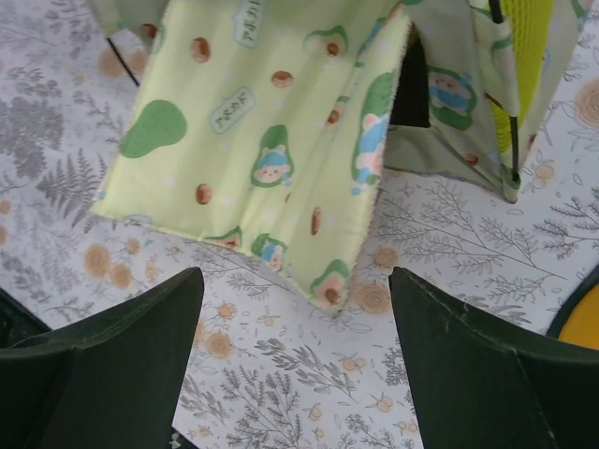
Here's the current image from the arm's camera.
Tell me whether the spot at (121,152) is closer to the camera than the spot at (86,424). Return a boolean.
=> false
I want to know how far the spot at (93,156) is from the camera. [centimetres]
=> Roughly 44.3 centimetres.
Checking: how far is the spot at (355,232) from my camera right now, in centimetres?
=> It's 18.8 centimetres away.
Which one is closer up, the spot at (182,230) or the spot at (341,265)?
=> That would be the spot at (341,265).
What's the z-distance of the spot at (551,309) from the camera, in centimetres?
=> Estimated at 29.5 centimetres.
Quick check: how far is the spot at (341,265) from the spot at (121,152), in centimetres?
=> Roughly 19.7 centimetres.
